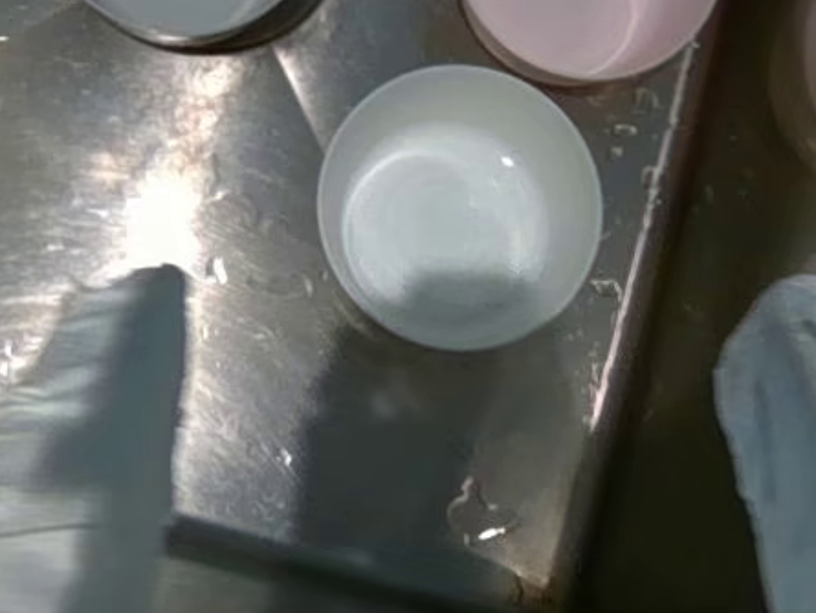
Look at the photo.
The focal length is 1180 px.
The true width of the white bowl at pixel (457, 199) is five inches.
